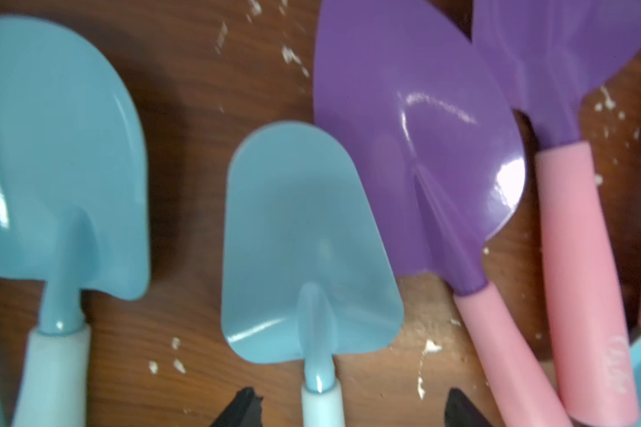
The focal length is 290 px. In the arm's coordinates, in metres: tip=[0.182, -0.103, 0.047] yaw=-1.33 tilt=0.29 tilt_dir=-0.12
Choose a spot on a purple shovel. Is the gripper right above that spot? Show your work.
Purple shovel: pixel (413, 129)
Going straight down, the gripper lands at: (342, 351)
Offset right in the image ≈ 0.027 m
Offset up in the image ≈ 0.080 m
Image right, in the arm's axes = (cos(yaw), sin(yaw)) = (cos(-1.33), sin(-1.33)) = (0.238, -0.971)
Image up, in the arm's axes = (-sin(yaw), cos(yaw)) = (0.971, 0.238)
Move = offset right × image right + offset up × image up = 0.027 × (0.238, -0.971) + 0.080 × (0.971, 0.238) = (0.084, -0.007) m
Goal = tip + move = (0.182, -0.103) + (0.084, -0.007) = (0.266, -0.110) m
Distance to move = √(0.084² + (-0.007)²) = 0.084 m
Lined up (within 0.02 m)? 0.084 ≥ 0.02, so no
